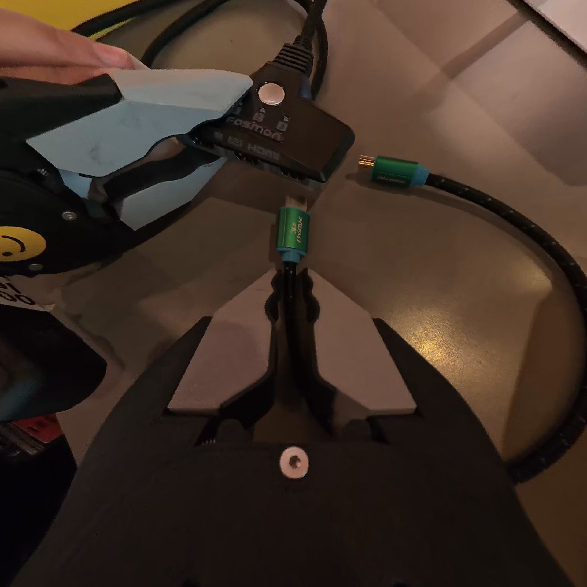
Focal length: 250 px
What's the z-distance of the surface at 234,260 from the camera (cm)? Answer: about 16.3 centimeters
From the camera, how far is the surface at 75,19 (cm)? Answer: about 20.6 centimeters
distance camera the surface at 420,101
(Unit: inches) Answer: about 7.1 inches
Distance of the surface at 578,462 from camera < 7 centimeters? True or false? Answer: false
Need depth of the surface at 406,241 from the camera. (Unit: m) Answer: about 0.156 meters
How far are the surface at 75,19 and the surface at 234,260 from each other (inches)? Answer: about 10.1 inches
